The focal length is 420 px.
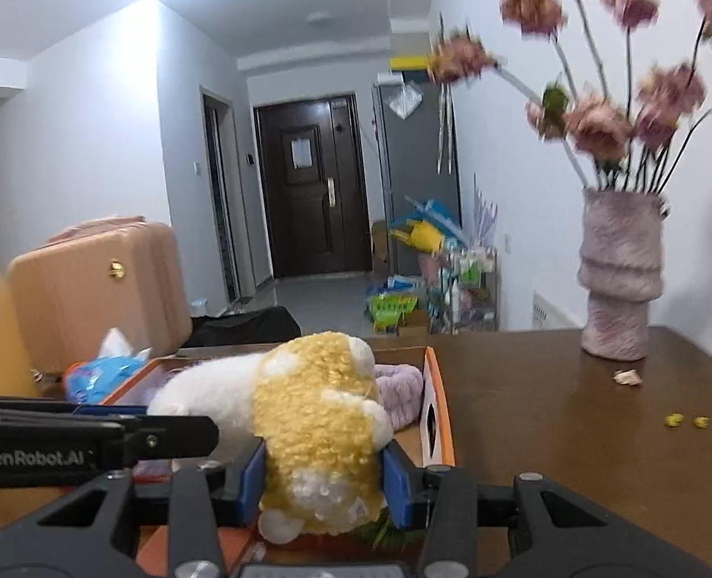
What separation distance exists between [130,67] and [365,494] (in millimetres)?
3213

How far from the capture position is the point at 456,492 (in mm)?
78

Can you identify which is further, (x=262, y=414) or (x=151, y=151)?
(x=151, y=151)

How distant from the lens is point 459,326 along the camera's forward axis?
6.913ft

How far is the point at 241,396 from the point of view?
0.571ft

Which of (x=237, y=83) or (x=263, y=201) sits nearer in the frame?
(x=237, y=83)

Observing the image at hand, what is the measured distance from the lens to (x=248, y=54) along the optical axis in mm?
4038

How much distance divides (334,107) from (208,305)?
267.8cm

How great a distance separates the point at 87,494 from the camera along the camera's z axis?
0.221 feet

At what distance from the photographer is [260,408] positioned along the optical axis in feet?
0.473

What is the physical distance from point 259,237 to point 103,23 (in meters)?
2.847

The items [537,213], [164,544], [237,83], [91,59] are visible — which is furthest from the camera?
[237,83]

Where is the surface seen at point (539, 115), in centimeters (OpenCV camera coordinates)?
(26.5, -25.7, 53.6)

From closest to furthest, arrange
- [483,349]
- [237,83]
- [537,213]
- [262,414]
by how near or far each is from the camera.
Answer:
[262,414] < [483,349] < [537,213] < [237,83]

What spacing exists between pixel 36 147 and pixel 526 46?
10.967ft

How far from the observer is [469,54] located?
1.230 ft

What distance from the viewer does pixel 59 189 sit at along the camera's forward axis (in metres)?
2.585

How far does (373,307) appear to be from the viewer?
289.4 cm

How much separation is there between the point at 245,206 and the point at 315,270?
3.781 feet

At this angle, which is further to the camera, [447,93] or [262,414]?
[447,93]

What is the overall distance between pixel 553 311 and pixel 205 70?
11.320ft

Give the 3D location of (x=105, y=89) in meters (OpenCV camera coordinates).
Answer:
(-1.740, -1.520, 2.420)

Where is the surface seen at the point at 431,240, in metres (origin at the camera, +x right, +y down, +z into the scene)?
(0.465, -0.306, 2.587)
